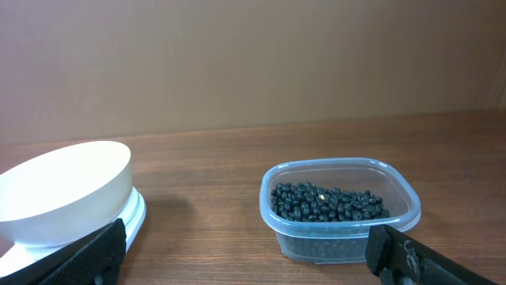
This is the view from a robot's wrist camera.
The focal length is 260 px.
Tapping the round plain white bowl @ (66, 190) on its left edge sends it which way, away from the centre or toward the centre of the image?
Toward the centre.
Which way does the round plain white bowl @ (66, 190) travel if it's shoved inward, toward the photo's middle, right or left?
Right.
